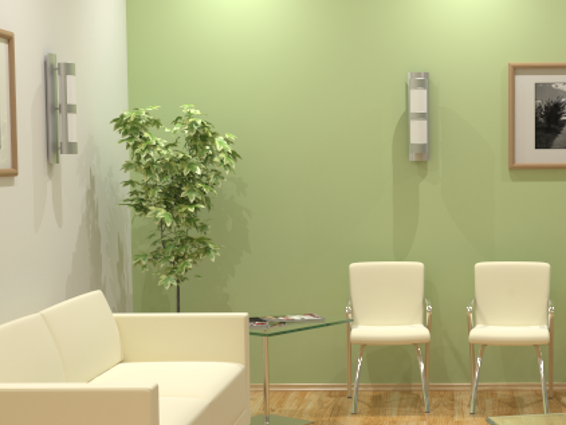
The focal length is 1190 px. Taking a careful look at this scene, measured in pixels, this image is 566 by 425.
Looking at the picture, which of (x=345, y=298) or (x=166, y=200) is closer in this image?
(x=166, y=200)

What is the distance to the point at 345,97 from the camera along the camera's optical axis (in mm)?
7882

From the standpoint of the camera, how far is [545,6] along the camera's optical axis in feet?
25.2

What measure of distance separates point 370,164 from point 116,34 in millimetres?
1827

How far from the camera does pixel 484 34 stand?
773 centimetres

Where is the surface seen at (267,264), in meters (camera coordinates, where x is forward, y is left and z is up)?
(8.01, 0.10, -0.35)

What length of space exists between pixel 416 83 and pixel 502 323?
1648mm

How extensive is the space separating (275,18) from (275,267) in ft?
5.40

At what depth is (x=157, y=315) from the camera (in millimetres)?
6370

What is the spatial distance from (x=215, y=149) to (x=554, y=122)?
7.39 ft

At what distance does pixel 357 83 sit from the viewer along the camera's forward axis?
25.8ft

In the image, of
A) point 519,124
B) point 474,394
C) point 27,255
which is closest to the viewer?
point 27,255

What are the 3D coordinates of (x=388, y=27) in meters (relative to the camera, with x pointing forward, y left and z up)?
(7.82, -0.69, 1.22)

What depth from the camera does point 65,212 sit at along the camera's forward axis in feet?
22.3

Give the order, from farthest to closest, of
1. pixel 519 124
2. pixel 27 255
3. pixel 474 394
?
pixel 519 124
pixel 474 394
pixel 27 255

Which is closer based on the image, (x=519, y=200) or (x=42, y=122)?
(x=42, y=122)

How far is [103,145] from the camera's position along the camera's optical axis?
753 centimetres

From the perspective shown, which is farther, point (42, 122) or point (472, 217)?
point (472, 217)

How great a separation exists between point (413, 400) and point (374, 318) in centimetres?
58

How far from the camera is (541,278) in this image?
24.6 ft

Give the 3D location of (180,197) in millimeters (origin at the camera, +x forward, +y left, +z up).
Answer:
(7524, 626, 90)

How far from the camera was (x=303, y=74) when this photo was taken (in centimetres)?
792

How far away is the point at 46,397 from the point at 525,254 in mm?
4166
